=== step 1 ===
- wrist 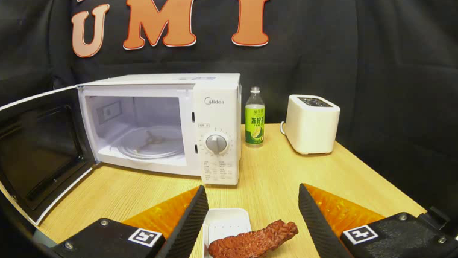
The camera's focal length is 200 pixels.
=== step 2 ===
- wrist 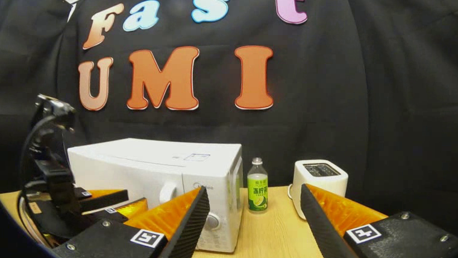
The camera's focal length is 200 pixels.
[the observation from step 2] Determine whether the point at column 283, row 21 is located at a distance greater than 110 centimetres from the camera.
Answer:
no
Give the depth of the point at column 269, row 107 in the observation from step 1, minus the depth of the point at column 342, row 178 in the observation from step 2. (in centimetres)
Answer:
43.3 centimetres
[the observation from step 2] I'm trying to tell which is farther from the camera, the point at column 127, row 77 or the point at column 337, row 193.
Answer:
the point at column 127, row 77
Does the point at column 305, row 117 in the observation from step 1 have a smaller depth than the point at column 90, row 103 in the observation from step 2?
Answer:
yes
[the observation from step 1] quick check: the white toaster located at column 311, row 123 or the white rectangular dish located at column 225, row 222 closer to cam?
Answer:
the white rectangular dish
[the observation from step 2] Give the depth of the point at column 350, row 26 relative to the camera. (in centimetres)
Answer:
68.8 centimetres
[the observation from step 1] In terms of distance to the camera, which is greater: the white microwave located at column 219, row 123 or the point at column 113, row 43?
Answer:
the point at column 113, row 43
